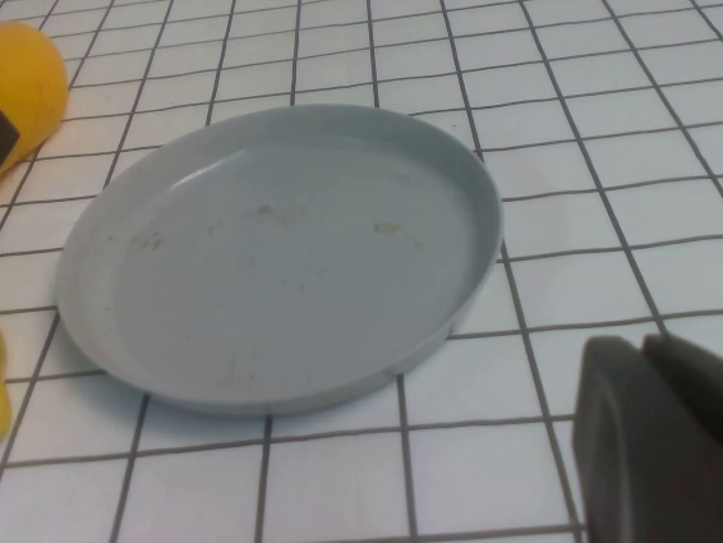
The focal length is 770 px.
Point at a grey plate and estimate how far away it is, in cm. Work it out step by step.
Location: (285, 256)
Edges: (60, 260), (494, 260)
Size in pixels = 494 - 60 = 434 px
Real size: about 19.6 cm
Depth = focal length * real size / size in pixels = 770 * 19.6 / 434 = 34.8 cm
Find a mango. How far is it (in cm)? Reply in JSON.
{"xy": [22, 88], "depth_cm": 44.4}
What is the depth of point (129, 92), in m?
0.52
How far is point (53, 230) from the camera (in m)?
0.41
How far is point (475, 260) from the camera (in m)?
0.34
